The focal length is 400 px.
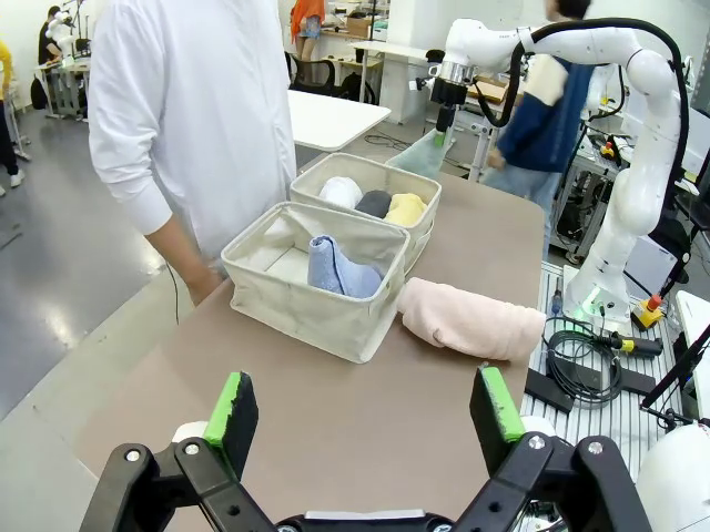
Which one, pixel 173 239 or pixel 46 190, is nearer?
pixel 173 239

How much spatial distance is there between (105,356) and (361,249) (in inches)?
57.39

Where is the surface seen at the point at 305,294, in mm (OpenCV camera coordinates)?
(-72, 35, 600)

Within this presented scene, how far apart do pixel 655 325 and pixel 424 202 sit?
790 mm

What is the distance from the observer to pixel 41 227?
7.413ft

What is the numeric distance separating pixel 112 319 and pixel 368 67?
3.494 meters

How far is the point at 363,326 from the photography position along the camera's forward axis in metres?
0.601

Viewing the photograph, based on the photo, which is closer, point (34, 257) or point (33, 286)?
point (33, 286)

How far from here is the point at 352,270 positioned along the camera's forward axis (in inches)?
25.92

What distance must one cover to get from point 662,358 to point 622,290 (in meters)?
0.234

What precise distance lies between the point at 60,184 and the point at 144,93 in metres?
3.063

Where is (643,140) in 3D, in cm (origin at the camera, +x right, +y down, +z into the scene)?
(66.3, -29.9, 71.4)

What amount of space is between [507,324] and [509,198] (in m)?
0.640

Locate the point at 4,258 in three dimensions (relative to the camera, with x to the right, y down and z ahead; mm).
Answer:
(-2353, -83, 1975)

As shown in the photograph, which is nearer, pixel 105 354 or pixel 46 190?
pixel 105 354

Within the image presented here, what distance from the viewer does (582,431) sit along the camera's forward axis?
0.718 metres

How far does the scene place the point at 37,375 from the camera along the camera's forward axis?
1426mm

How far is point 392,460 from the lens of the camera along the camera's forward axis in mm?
526

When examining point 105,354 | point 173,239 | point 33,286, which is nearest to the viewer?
point 173,239

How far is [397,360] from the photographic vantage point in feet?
2.176

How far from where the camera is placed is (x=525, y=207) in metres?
1.114

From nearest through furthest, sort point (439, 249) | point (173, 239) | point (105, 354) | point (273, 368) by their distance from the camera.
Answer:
point (273, 368) → point (173, 239) → point (439, 249) → point (105, 354)

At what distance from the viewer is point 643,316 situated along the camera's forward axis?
0.940 meters
